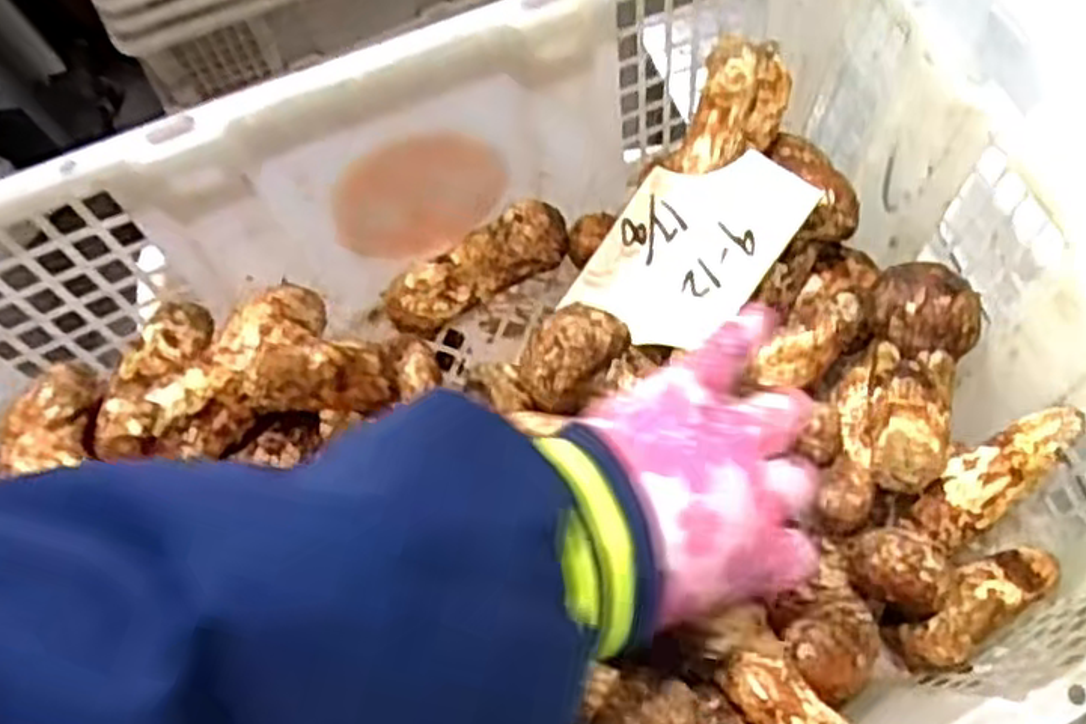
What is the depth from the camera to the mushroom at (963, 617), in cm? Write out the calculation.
Opposite edges: (907, 667), (1041, 549)
Real size across the line of sight: about 8.5 cm
Size in pixels = sqrt((1041 - 907)^2 + (667 - 549)^2) = 179 px
Focal length: about 970 px
Depth = focal length * real size / size in pixels = 970 * 8.5 / 179 = 46.1 cm
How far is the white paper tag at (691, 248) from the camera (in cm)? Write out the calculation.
Opposite edges: (768, 157), (632, 345)
Real size across the line of sight: about 11.4 cm
Size in pixels = sqrt((768 - 632)^2 + (345 - 157)^2) = 232 px
Depth = focal length * real size / size in pixels = 970 * 11.4 / 232 = 47.7 cm
